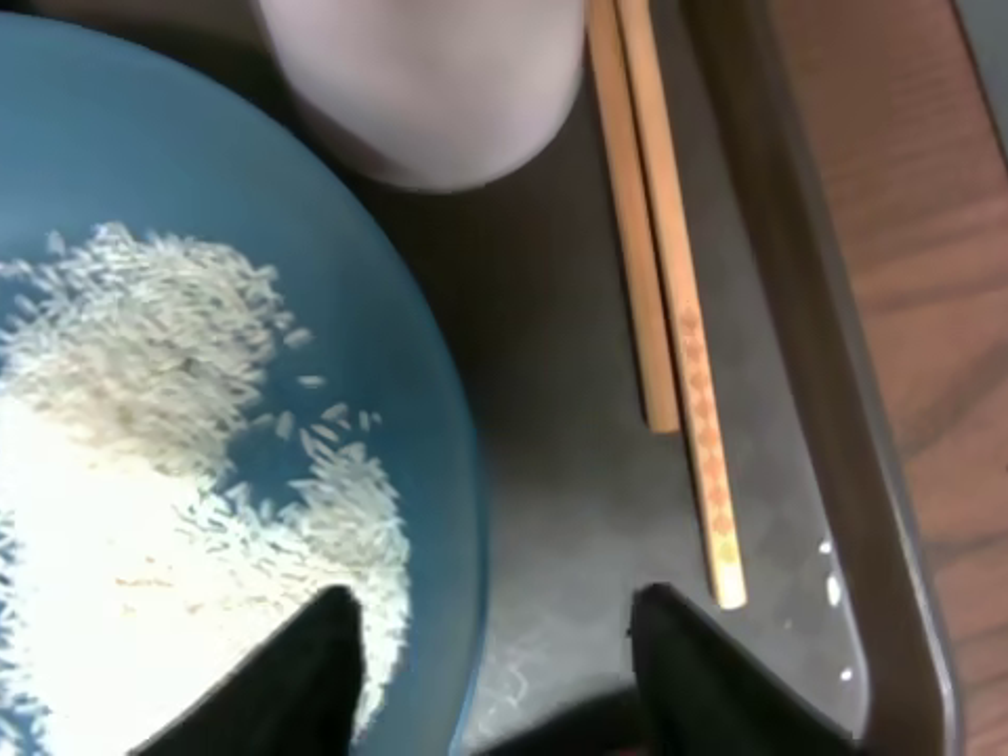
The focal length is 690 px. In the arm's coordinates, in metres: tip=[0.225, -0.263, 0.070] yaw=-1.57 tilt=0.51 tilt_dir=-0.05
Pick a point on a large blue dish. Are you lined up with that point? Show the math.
Large blue dish: at (7, 127)
Where the gripper would land: (478, 534)
Gap right in the image ~ -0.103 m
Gap up in the image ~ 0.090 m
Image right, in the arm's axes = (cos(yaw), sin(yaw)) = (cos(-1.57), sin(-1.57)) = (0.001, -1.000)
Image up, in the arm's axes = (-sin(yaw), cos(yaw)) = (1.000, 0.001)
Move = gap right * image right + gap up * image up = -0.103 * (0.001, -1.000) + 0.090 * (1.000, 0.001) = (0.090, 0.103) m
New position = tip + move = (0.225, -0.263) + (0.090, 0.103) = (0.315, -0.160) m
Length of the move = sqrt(0.090**2 + 0.103**2) = 0.137 m
Lined up (within 0.02 m)? 0.137 >= 0.02, so no
